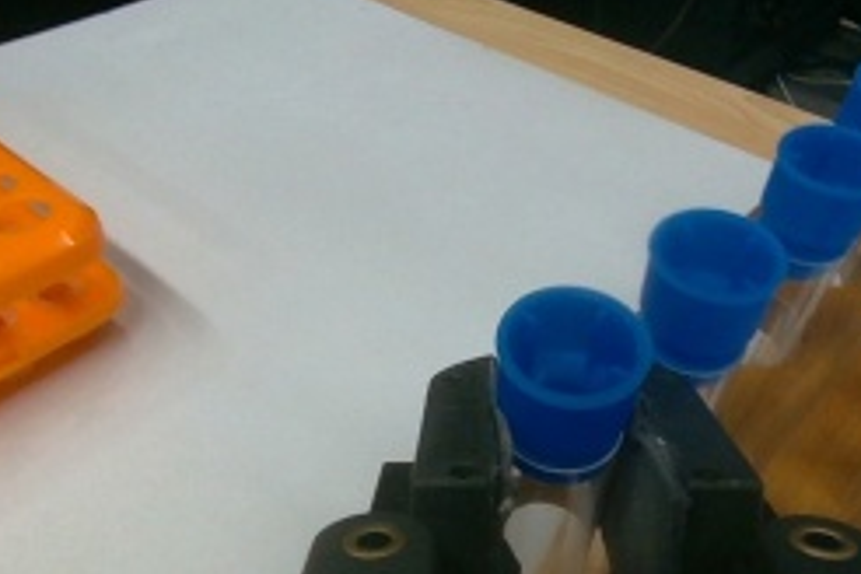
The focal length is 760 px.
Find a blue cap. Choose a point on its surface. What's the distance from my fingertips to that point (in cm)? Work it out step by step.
Where the fingertips would meet: at (538, 428), depth ≈ 11.2 cm
Blue cap: at (575, 351), depth ≈ 8.5 cm
Forward = object depth - fingertip depth = 8.5 - 11.2 = -2.7 cm
Right of the fingertips ≈ 0.2 cm
Down from the fingertips ≈ -1.0 cm
Distance = √(forward² + right² + down²) = √((-2.7)² + 0.2² + (-1.0)²) = 2.9 cm
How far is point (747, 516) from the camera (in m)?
0.073
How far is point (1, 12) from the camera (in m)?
0.929
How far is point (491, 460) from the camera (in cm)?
7.7
